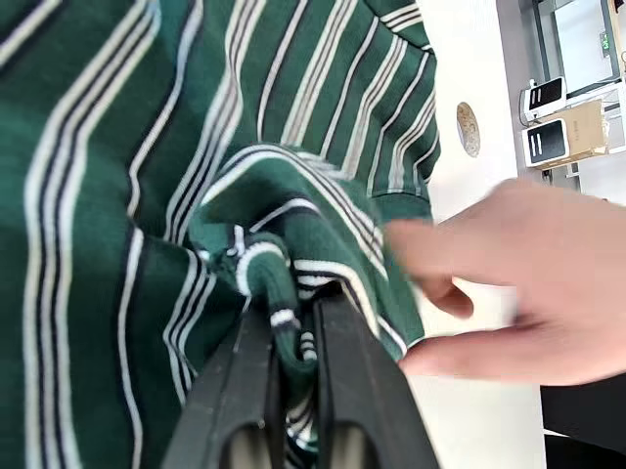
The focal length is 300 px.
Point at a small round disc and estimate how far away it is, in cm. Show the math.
Position in the image: (469, 130)
Opposite edges: (461, 102), (475, 157)
Span in pixels = sqrt((475 - 461)^2 + (157 - 102)^2) = 57 px
Real span ≈ 5.6 cm
Depth = focal length * real span / span in pixels = 300 * 5.6 / 57 = 29.5 cm
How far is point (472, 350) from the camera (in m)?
0.126
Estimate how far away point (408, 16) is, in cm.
19.3
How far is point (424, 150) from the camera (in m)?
0.213
